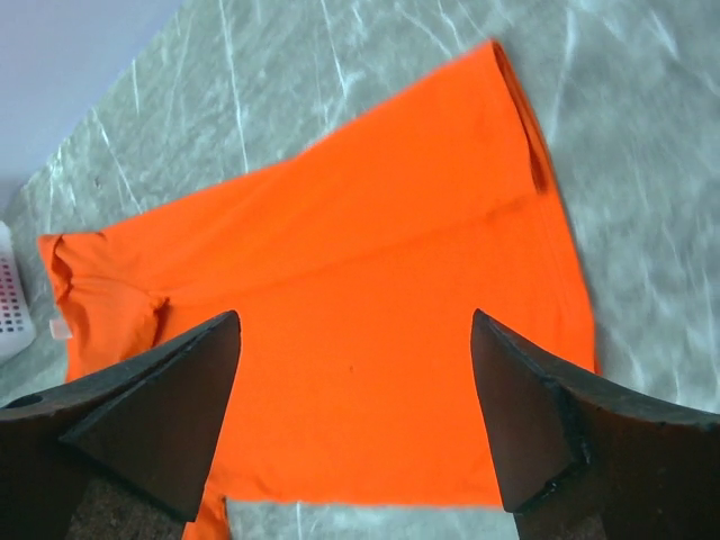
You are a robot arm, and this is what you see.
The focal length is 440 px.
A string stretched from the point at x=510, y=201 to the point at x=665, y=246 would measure 9.5 centimetres.
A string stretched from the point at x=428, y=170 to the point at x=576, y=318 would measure 14.4 centimetres.
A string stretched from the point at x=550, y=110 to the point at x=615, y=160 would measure 5.3 centimetres.
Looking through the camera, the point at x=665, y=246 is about 26.2 centimetres away.
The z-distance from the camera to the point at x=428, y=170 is 32.6 centimetres.
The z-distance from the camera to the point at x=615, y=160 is 27.4 centimetres.
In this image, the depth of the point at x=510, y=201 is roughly 29.9 centimetres.
